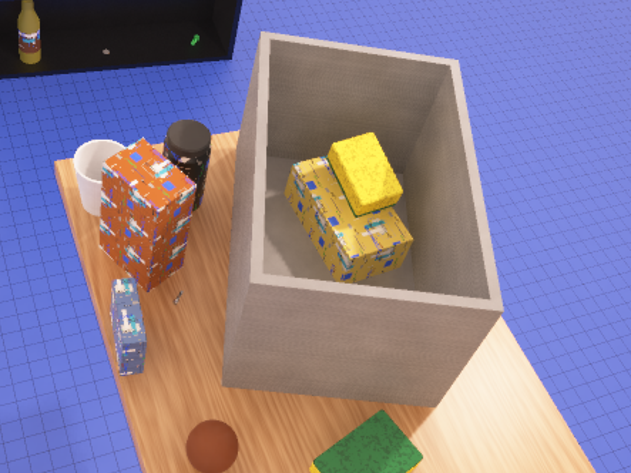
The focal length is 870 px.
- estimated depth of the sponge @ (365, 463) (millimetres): 978
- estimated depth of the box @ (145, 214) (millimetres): 967
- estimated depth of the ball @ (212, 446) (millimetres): 921
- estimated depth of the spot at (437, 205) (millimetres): 1105
